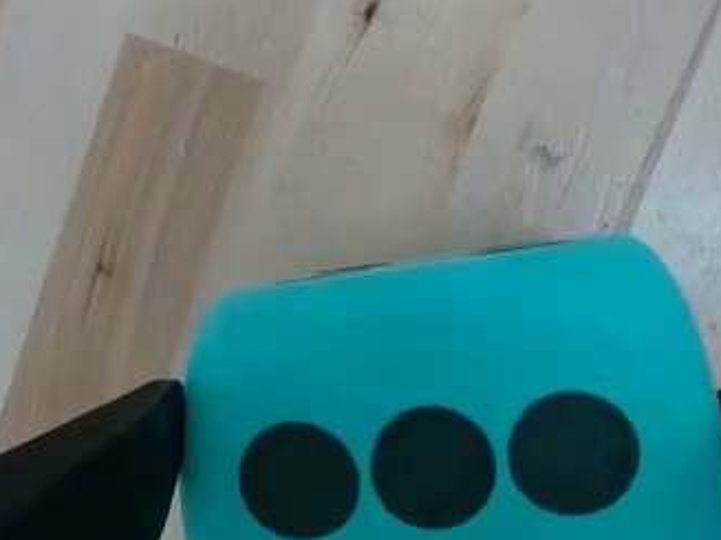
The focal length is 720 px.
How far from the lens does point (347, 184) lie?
0.177m

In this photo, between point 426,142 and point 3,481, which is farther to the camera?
point 426,142

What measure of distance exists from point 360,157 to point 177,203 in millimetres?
48

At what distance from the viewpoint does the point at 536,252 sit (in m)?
0.106

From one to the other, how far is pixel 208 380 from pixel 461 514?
0.136ft

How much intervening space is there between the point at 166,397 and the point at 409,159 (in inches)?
3.74

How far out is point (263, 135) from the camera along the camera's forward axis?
179 millimetres

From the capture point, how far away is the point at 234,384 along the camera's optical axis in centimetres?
10.5

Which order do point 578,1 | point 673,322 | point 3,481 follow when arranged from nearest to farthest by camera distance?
1. point 3,481
2. point 673,322
3. point 578,1

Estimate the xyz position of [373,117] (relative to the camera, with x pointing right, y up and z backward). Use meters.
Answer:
(0.003, 0.037, -0.175)

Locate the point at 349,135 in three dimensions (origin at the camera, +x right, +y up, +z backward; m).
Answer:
(-0.003, 0.033, -0.176)

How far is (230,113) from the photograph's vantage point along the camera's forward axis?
0.589ft

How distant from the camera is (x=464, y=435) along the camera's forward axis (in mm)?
98

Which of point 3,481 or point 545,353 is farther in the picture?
point 545,353

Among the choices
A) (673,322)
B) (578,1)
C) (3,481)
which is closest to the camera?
(3,481)

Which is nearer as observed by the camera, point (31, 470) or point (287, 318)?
point (31, 470)

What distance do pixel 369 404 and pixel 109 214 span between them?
11.1 cm

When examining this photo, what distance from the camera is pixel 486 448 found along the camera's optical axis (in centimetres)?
9.8

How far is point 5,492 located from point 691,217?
15.4 centimetres

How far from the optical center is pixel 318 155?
0.582 ft

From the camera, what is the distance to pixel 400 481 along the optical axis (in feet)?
0.324

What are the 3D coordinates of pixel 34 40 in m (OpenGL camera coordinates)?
(-0.083, 0.058, -0.185)

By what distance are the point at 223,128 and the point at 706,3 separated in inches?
4.66
